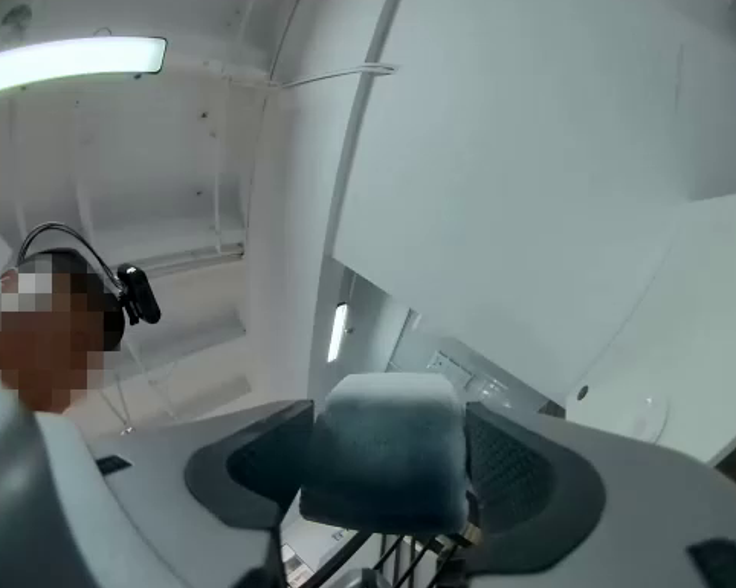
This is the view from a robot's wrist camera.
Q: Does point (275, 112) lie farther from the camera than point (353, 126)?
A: yes
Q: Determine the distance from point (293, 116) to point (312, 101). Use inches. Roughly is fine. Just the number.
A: 9
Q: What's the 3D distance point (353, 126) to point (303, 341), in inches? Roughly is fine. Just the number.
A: 65
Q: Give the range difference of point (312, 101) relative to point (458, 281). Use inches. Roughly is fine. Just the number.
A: 9
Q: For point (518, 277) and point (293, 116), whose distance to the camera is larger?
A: point (293, 116)
